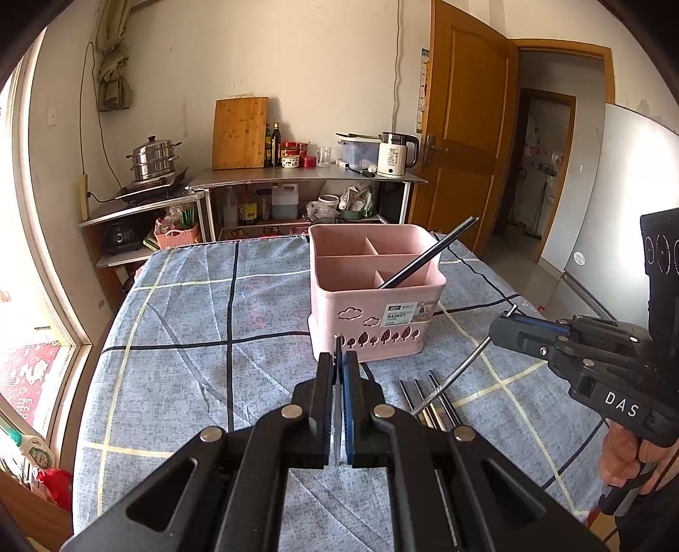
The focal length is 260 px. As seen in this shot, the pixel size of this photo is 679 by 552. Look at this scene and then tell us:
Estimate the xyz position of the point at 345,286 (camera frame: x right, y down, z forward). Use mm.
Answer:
(11, -6, 294)

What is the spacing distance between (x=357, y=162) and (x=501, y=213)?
2.40 m

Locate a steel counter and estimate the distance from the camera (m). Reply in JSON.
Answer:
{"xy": [306, 176], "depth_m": 1.154}

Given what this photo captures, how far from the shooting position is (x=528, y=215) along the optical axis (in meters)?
2.90

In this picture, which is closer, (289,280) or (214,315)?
(214,315)

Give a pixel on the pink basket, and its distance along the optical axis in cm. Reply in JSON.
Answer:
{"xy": [374, 297], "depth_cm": 25.7}

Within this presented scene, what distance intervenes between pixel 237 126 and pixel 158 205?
0.64 meters

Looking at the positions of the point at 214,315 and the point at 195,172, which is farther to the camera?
the point at 195,172

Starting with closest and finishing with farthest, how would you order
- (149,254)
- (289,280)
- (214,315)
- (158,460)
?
(158,460), (214,315), (289,280), (149,254)

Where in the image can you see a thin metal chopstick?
(465,369)

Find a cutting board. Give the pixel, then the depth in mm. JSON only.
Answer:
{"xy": [239, 133], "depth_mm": 1193}

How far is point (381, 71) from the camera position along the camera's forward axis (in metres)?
1.19

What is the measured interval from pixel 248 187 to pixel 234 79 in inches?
27.19

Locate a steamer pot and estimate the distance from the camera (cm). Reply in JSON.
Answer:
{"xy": [153, 159], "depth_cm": 89.9}

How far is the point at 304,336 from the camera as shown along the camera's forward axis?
0.34 metres

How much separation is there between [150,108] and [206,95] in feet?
1.17

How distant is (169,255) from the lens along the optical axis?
484mm

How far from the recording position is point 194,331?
32.2 cm

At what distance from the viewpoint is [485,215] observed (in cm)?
163.6

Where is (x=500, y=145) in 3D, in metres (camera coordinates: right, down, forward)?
(1.128, -1.000, 1.313)

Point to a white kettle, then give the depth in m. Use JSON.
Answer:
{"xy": [394, 154], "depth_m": 1.133}

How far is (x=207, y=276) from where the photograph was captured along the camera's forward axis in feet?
1.43

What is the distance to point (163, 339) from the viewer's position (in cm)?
30.3
